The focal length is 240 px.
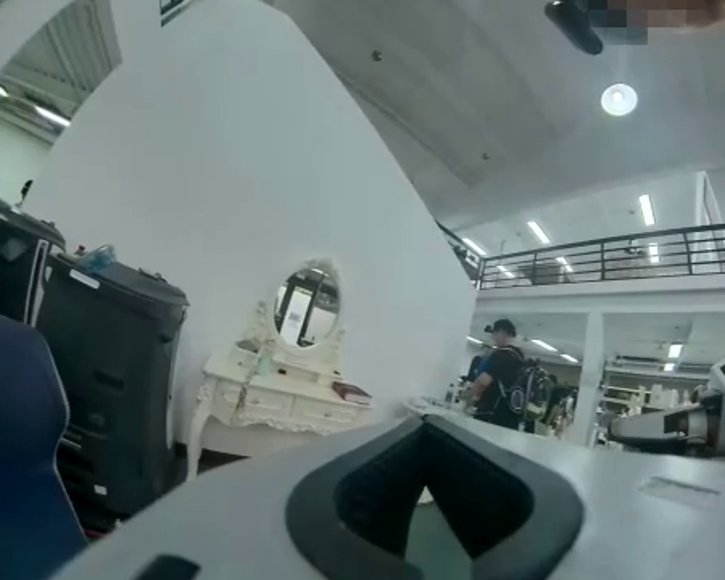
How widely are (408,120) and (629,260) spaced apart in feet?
17.756

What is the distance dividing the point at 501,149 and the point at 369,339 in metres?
5.392

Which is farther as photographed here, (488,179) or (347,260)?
(488,179)

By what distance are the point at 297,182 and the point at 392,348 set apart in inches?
59.76

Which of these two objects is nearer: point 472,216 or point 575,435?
point 575,435

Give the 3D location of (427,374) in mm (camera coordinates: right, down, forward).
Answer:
(621, 834, 2230)

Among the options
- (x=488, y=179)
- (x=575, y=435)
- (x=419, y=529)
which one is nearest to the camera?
(x=419, y=529)

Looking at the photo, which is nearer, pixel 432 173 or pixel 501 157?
pixel 501 157

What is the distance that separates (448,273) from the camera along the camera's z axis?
8.178ft

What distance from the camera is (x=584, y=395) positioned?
7.924ft

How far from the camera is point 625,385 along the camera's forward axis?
218.5cm

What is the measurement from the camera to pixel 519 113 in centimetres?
368.4

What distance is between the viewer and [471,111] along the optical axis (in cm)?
420.1

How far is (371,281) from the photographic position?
78.62 inches

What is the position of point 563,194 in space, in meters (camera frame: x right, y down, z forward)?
(4.404, -2.299, 4.164)

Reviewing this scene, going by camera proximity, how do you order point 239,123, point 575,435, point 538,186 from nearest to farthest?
point 239,123 < point 575,435 < point 538,186

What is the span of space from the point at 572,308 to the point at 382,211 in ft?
11.391

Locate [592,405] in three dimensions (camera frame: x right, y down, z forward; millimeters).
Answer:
(3171, 1641, 2259)

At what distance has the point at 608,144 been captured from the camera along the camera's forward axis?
2.906 meters

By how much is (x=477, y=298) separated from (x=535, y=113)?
13.449 feet

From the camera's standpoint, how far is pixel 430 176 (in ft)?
19.843

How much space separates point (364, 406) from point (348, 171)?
1.788m

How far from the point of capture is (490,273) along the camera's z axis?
5.060 metres
